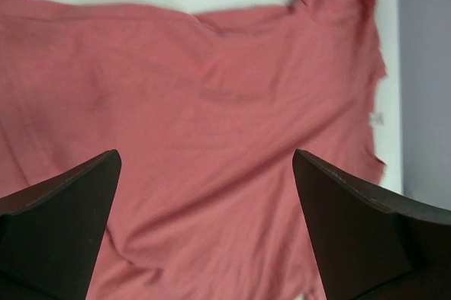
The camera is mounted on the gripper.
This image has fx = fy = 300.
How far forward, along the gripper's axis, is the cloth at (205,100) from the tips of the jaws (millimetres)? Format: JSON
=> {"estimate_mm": 142}
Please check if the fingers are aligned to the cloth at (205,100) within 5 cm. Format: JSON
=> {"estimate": false}
